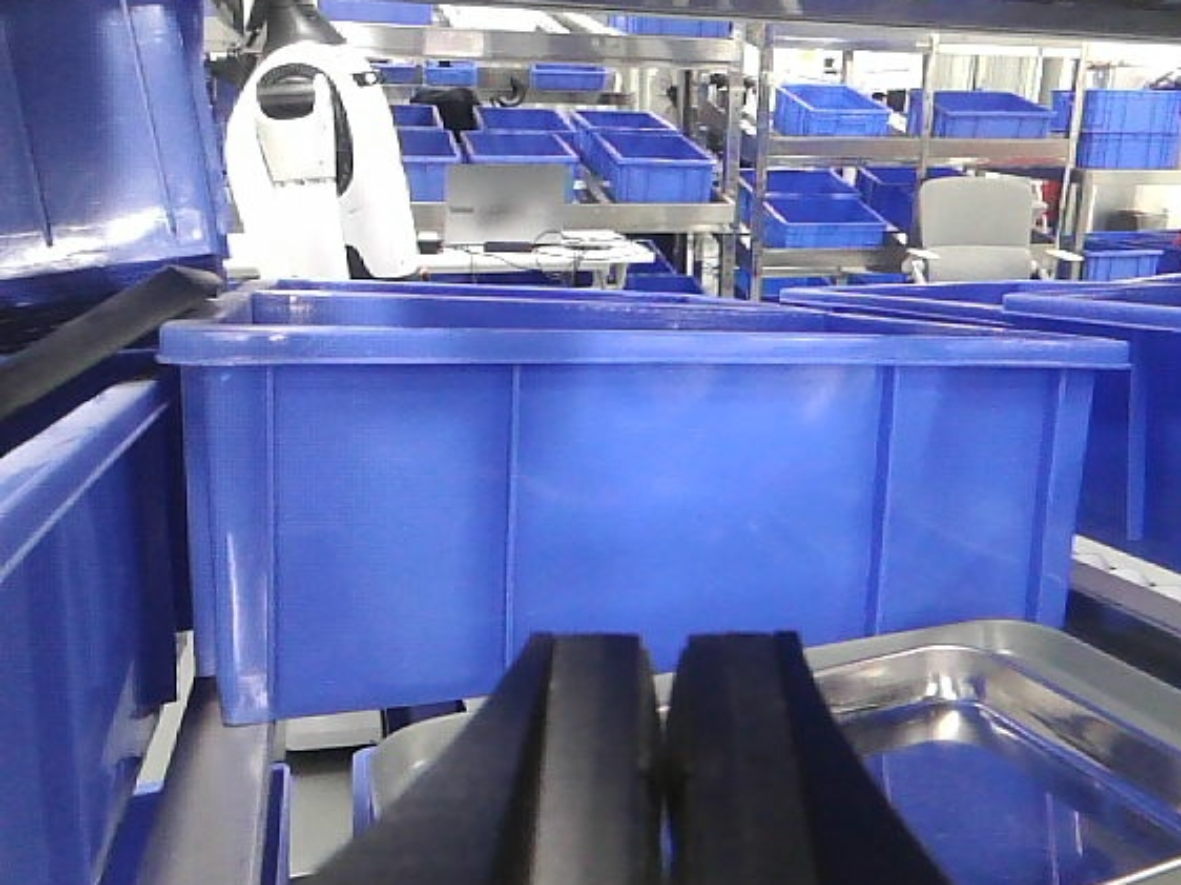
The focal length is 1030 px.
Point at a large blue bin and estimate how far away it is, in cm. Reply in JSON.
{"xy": [633, 505], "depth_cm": 50.2}
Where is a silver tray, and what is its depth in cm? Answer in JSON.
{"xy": [1053, 787], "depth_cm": 43.7}
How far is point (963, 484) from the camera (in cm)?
56.2
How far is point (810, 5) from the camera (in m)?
1.116
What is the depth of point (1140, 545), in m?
0.684
